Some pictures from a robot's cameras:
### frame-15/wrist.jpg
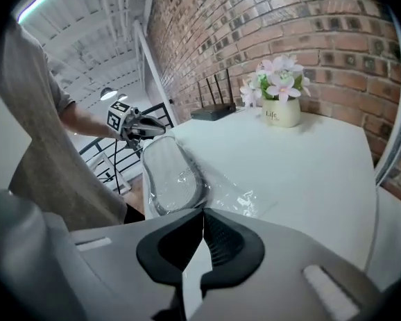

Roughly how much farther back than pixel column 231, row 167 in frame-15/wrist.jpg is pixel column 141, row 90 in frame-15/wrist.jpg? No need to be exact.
Along the viewing axis, pixel column 141, row 90 in frame-15/wrist.jpg lies beyond pixel column 231, row 167 in frame-15/wrist.jpg by 355 centimeters.
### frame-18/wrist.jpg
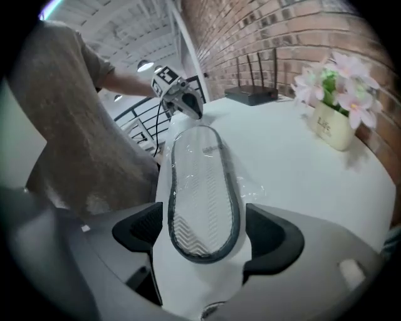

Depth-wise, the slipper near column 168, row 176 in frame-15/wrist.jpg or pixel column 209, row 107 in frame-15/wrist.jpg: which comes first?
Of the slipper near column 168, row 176 in frame-15/wrist.jpg and pixel column 209, row 107 in frame-15/wrist.jpg, the lower depth value goes to the slipper near column 168, row 176 in frame-15/wrist.jpg.
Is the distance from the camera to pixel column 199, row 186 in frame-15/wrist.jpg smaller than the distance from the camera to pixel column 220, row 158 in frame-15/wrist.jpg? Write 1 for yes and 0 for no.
1
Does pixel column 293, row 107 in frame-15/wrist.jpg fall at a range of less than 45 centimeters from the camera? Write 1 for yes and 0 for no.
1
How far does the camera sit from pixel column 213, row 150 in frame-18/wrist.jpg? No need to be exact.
Relative to the camera, pixel column 213, row 150 in frame-18/wrist.jpg sits at a depth of 22 centimeters.
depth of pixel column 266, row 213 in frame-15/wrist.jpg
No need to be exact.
The distance from the camera to pixel column 266, row 213 in frame-15/wrist.jpg comes out to 12 centimeters.
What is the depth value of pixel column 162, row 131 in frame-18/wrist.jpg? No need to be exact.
The z-distance from the camera to pixel column 162, row 131 in frame-18/wrist.jpg is 194 centimeters.
